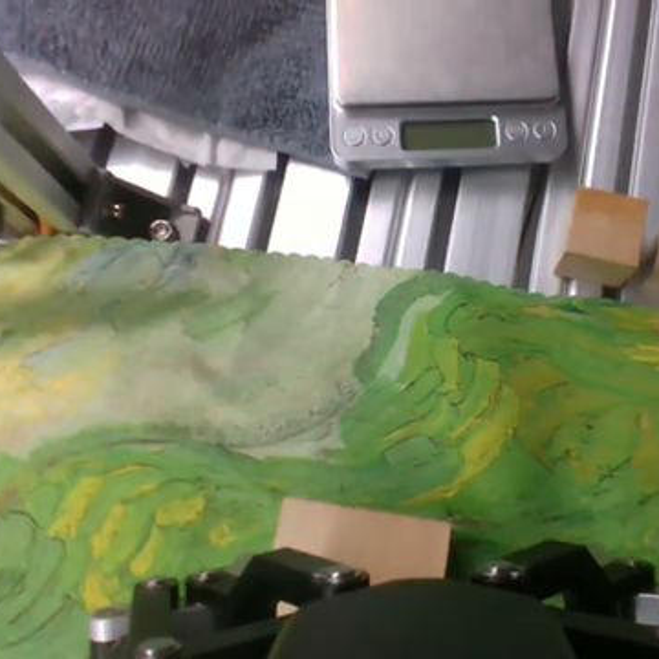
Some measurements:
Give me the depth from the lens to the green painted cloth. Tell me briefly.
Estimated at 348 millimeters.
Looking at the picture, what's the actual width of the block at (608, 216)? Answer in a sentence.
It measures about 30 millimeters.
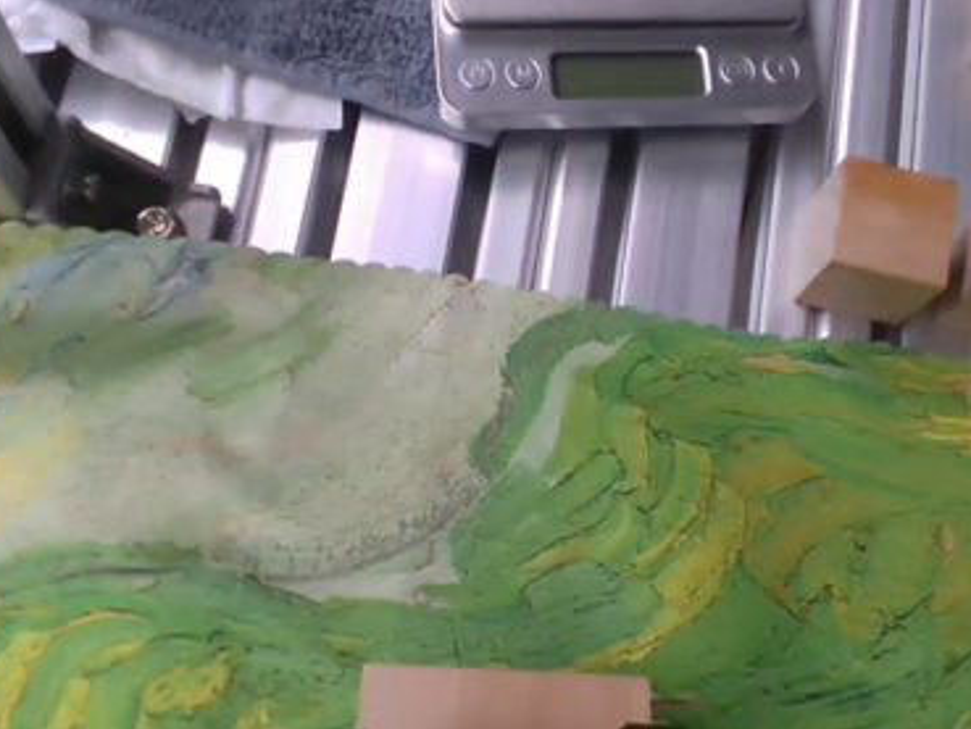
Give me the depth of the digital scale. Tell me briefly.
Estimated at 328 millimeters.
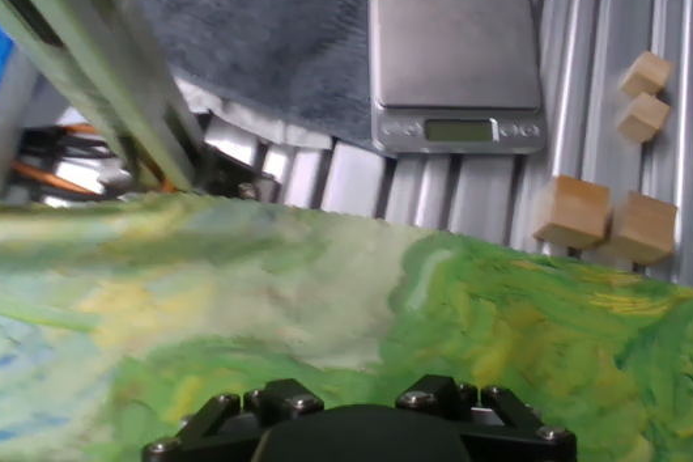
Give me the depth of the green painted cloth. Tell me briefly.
Estimated at 330 millimeters.
